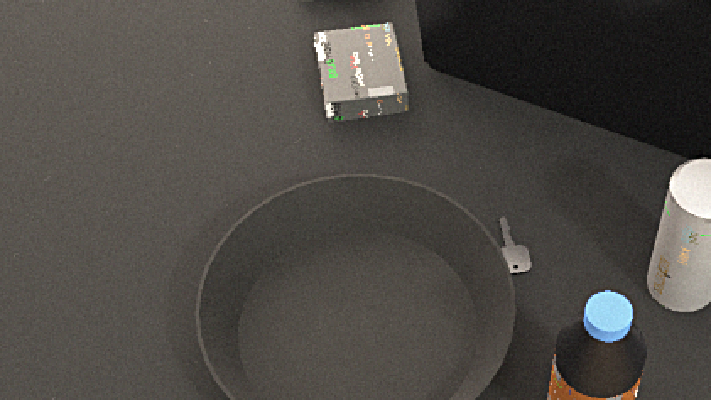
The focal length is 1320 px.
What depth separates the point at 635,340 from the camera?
0.87m

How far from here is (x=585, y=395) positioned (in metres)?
0.88

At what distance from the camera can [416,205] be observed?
1056mm

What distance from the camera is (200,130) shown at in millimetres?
1151

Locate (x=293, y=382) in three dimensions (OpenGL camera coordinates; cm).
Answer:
(-4.7, -13.8, -99.8)

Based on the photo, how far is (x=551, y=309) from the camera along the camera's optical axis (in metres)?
1.03

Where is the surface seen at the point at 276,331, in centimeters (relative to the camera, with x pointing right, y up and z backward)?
(-6.2, -10.2, -102.5)

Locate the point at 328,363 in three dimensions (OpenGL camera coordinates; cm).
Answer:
(-2.1, -12.5, -100.6)

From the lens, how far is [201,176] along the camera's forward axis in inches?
44.16

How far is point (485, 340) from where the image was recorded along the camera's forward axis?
999mm

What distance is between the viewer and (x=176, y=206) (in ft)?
3.62

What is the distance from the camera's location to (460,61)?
1144 mm

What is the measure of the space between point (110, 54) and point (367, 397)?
0.43 m
